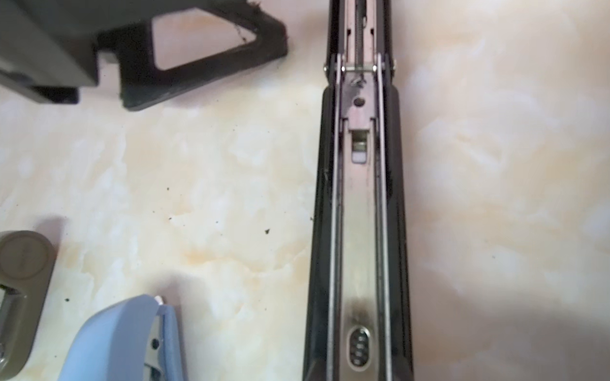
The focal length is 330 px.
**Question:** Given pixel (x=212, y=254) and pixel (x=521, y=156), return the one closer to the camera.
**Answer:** pixel (x=521, y=156)

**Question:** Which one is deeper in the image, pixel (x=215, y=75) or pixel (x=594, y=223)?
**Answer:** pixel (x=215, y=75)

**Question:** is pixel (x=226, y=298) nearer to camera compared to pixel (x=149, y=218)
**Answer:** yes

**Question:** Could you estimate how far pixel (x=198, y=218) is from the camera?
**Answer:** about 16.4 cm

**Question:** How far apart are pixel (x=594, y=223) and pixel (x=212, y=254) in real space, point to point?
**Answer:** about 14.8 cm

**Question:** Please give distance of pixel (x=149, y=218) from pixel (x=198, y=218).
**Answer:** about 3.0 cm

